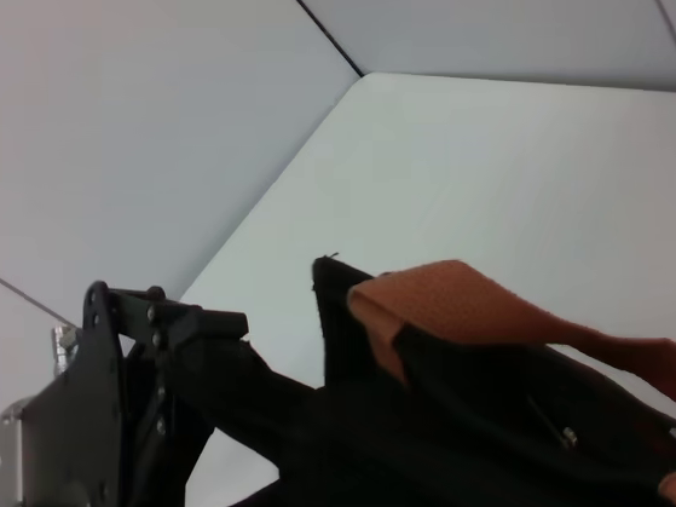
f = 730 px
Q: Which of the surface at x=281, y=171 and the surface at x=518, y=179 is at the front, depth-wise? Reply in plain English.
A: Measured from the camera, the closer of the surface at x=281, y=171 and the surface at x=518, y=179 is the surface at x=518, y=179.
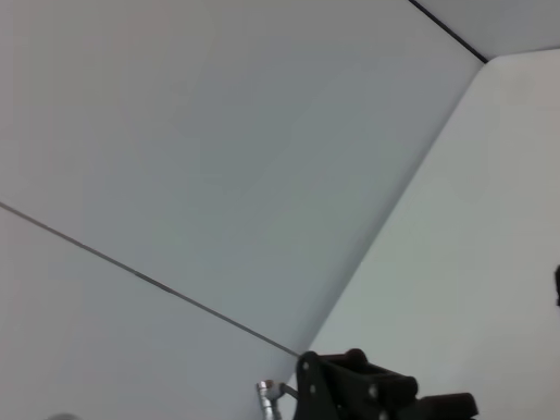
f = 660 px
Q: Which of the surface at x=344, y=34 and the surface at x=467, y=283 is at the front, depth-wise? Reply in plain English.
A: Measured from the camera, the closer of the surface at x=344, y=34 and the surface at x=467, y=283 is the surface at x=467, y=283.
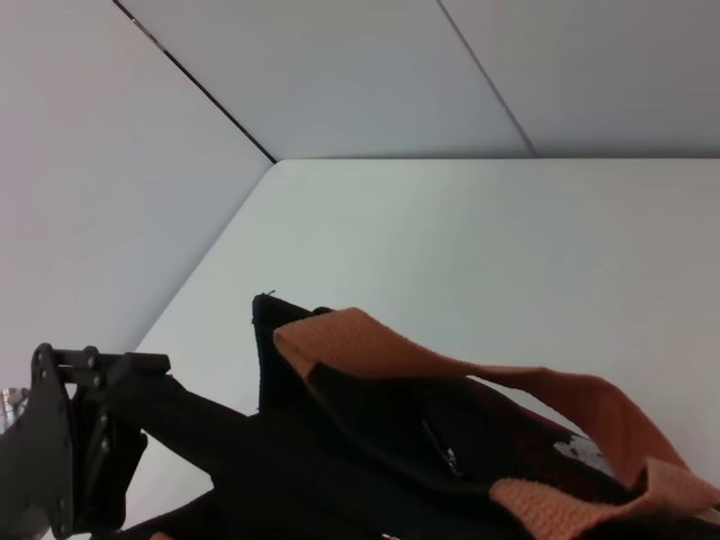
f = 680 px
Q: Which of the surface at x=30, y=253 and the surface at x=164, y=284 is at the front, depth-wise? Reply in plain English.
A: Measured from the camera, the closer of the surface at x=30, y=253 and the surface at x=164, y=284 is the surface at x=30, y=253.
